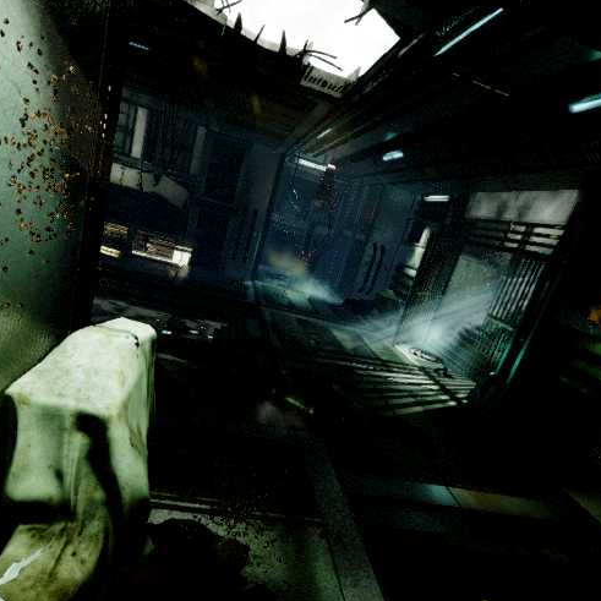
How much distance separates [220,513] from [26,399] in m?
1.33

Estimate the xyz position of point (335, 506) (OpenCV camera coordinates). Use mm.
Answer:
(246, 1443, 2660)

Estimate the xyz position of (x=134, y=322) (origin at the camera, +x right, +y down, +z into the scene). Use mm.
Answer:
(-942, 126, 2169)

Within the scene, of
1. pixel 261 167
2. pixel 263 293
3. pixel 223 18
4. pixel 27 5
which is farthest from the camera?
pixel 261 167

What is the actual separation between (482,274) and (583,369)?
5.25 m

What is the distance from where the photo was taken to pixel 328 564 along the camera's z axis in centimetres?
214

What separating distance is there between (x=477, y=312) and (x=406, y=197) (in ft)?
15.9

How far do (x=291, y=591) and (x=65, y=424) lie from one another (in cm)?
140

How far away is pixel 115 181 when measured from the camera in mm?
12382

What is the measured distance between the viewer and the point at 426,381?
8.19 meters

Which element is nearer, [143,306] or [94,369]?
[94,369]

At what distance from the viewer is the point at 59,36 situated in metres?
1.89

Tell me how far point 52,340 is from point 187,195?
437 inches

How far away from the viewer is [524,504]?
4603 mm

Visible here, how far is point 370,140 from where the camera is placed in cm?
1233

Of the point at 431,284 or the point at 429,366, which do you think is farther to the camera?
the point at 431,284

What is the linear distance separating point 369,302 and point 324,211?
183 inches

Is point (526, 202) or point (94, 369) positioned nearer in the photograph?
point (94, 369)

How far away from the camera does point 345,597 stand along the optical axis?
1979 mm

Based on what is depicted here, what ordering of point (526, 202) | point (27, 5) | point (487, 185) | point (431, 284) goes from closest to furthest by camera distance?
1. point (27, 5)
2. point (526, 202)
3. point (487, 185)
4. point (431, 284)

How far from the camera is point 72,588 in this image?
1331 mm

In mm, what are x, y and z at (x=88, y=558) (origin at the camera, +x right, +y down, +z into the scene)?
(-842, 1025, 1452)

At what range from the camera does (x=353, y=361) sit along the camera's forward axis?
8048 millimetres
